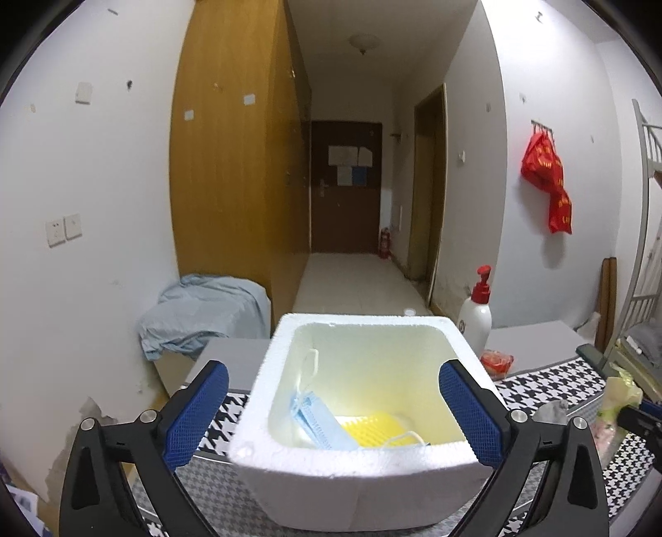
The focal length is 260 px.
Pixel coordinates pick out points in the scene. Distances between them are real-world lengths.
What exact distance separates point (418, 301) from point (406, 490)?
2.444 metres

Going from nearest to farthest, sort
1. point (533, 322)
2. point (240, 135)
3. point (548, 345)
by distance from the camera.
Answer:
point (548, 345), point (240, 135), point (533, 322)

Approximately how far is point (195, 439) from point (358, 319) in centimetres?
20.2

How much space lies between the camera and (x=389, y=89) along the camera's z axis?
2.880 metres

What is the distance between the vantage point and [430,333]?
24.5 centimetres

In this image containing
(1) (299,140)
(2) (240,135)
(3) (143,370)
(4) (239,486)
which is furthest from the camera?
(1) (299,140)

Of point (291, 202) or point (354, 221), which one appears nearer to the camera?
point (291, 202)

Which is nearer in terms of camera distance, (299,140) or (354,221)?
(299,140)

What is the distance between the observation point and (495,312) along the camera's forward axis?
1.351 metres

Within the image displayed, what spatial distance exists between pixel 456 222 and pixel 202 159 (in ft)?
5.753

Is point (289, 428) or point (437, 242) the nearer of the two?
point (289, 428)

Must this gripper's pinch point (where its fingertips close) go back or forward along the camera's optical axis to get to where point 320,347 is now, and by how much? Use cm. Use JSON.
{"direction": "forward", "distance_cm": 13.0}

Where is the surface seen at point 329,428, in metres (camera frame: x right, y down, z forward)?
(-0.003, 0.134, 0.216)

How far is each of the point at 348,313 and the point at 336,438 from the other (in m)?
1.985

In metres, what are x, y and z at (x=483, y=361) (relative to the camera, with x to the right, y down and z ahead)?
(0.274, 0.135, 0.394)

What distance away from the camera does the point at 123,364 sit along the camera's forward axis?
82.1cm

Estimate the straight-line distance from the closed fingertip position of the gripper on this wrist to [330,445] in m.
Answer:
0.134

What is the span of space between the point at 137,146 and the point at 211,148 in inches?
16.24

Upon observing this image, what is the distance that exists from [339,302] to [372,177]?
2.158 meters

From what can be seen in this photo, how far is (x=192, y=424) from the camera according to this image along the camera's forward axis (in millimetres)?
73

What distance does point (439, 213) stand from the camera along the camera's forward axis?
2068 mm

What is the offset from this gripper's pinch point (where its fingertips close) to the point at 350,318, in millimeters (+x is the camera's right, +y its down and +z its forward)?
(18, -3, 129)

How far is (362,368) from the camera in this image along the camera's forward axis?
265 millimetres

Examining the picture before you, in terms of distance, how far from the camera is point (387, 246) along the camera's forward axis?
3695 millimetres

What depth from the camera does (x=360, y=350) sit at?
259mm

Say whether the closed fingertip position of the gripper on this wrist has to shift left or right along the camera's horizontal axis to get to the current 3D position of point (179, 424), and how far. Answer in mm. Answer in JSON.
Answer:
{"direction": "left", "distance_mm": 52}

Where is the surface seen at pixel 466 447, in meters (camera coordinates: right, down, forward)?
(0.078, 0.093, 0.112)
